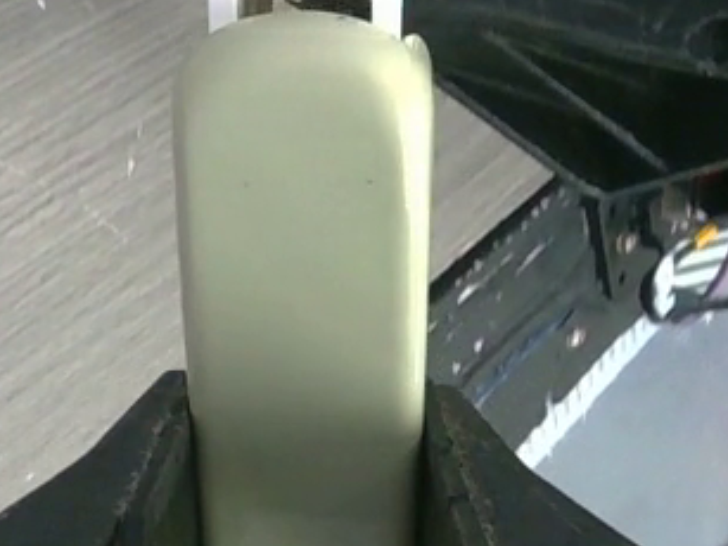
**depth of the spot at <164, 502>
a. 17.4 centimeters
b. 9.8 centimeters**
b.

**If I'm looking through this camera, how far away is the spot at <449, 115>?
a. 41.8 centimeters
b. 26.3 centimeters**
a.

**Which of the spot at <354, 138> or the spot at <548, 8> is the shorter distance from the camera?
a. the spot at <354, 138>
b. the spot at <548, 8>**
a.

